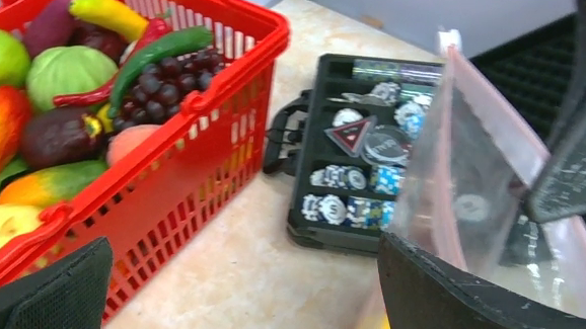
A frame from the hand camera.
Q1. Suppose the red basket at (146, 207) moved straight down the image without any sideways drift. Would it end up in the right half of the frame?
A1. No

Q2. If this photo were flipped horizontally, which side would the red basket at (146, 207) be on, left or right?
A2. Right

